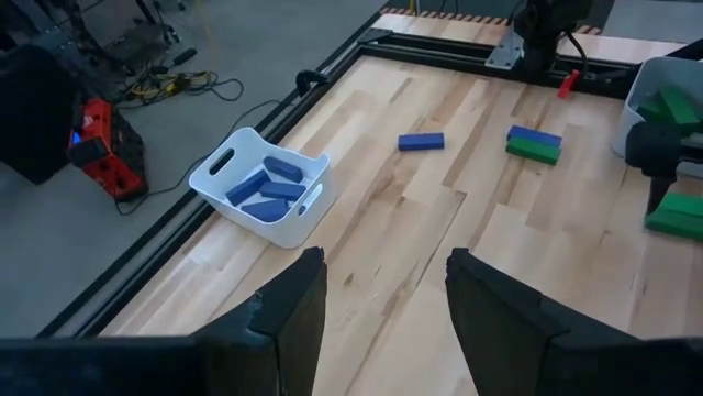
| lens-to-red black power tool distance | 1681mm. |
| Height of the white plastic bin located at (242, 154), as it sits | 78mm. |
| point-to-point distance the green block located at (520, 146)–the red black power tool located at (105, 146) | 1846mm. |
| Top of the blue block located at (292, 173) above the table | 27mm. |
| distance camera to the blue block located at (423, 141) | 586mm. |
